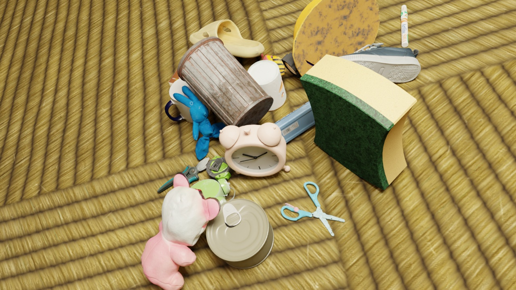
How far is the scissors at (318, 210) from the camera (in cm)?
78.9
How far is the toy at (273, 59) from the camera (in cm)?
96.8
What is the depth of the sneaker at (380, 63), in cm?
89.9
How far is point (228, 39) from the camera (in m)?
1.006
